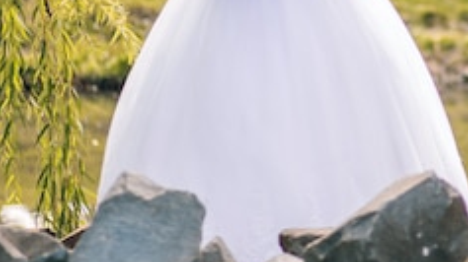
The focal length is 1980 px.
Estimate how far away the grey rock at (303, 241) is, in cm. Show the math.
Edge pixels: (278, 235), (326, 235)
Real span ≈ 14.0 cm
Span in the image = 326 − 278 = 48 px
Depth = focal length × real span ÷ span in the image = 1980 × 14.0 ÷ 48 = 577.5 cm
